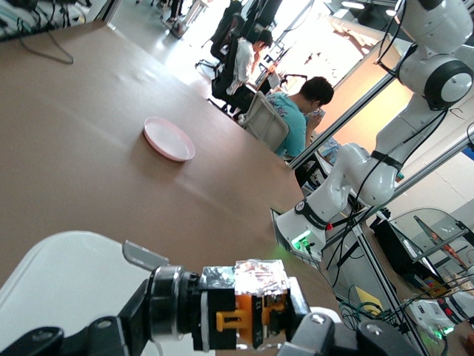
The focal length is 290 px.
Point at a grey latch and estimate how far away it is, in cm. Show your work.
Pixel: (144, 256)
Edges: (140, 267), (148, 249)
Apparent span = √((148 - 140)² + (267 - 249)²) = 20 px
Physical span ≈ 1.5 cm
Depth = focal length · physical span / apparent span = 290 · 1.5 / 20 = 21.8 cm
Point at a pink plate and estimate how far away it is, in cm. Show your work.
Pixel: (169, 138)
Edges: (144, 122), (192, 158)
Apparent span = √((192 - 144)² + (158 - 122)²) = 60 px
Physical span ≈ 18.7 cm
Depth = focal length · physical span / apparent span = 290 · 18.7 / 60 = 90.4 cm
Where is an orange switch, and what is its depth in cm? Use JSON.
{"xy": [237, 305], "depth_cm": 12.5}
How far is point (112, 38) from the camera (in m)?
1.252
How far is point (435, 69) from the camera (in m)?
0.674
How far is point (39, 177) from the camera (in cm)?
53.8
